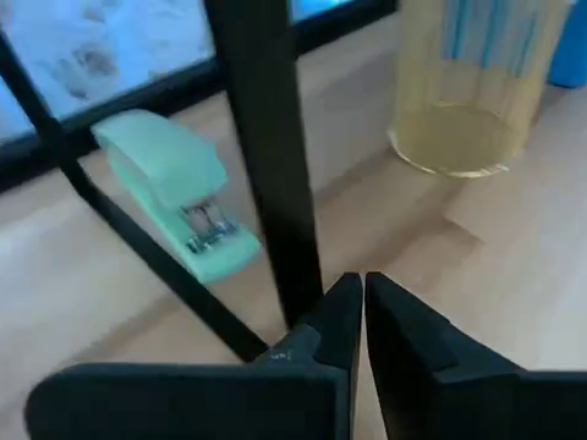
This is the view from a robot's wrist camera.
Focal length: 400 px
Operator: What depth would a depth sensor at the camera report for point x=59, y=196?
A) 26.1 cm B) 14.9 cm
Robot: A
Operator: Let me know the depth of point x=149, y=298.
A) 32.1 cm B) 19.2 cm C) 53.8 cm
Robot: B
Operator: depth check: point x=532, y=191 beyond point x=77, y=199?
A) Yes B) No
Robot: B
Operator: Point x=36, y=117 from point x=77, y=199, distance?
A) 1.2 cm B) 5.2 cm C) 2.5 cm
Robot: B
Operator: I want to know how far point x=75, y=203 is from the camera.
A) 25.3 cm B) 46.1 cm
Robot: A
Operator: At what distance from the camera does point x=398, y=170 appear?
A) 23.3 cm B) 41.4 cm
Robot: A
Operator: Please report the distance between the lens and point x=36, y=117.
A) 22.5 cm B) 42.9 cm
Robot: A
